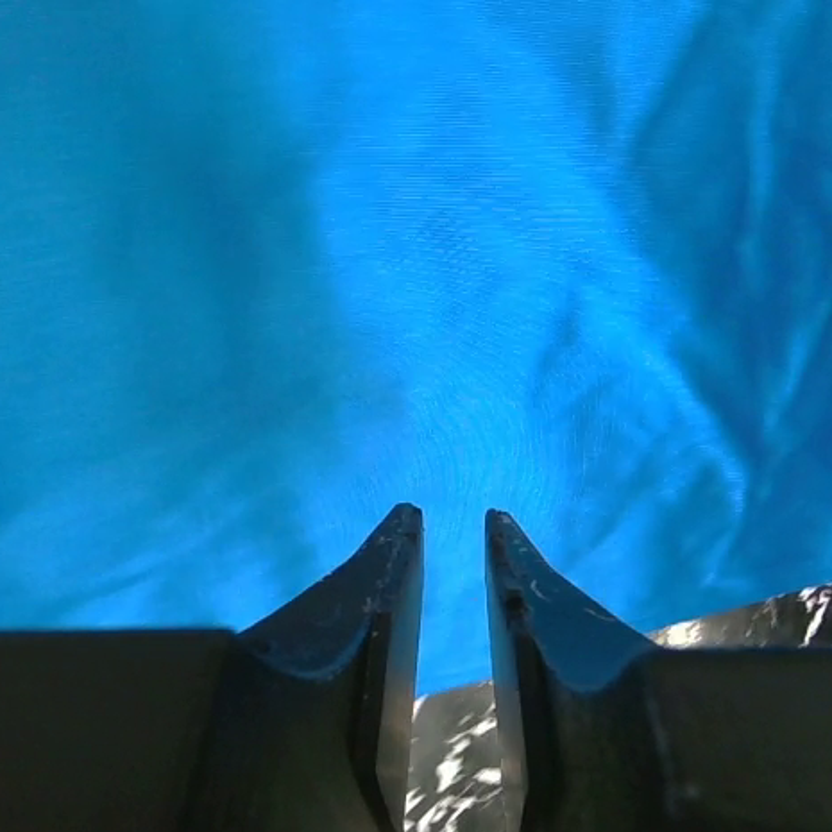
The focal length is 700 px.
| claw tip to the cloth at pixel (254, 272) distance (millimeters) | 71 |
